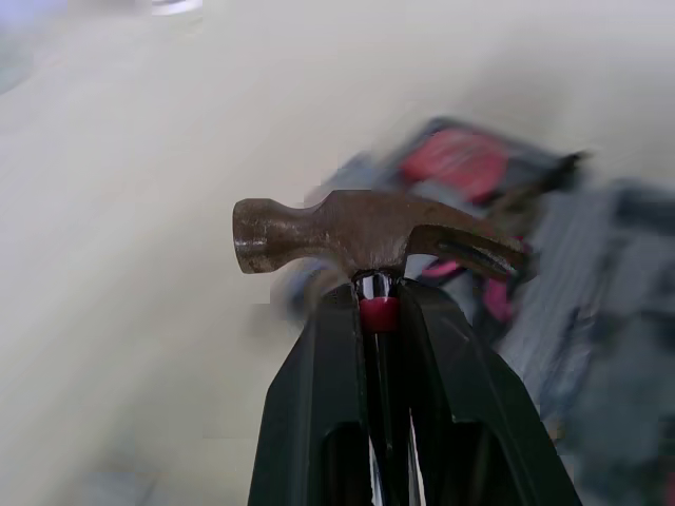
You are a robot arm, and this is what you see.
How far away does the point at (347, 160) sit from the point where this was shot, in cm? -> 30 cm
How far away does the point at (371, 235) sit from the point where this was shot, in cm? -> 10 cm
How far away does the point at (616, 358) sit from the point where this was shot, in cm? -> 21 cm
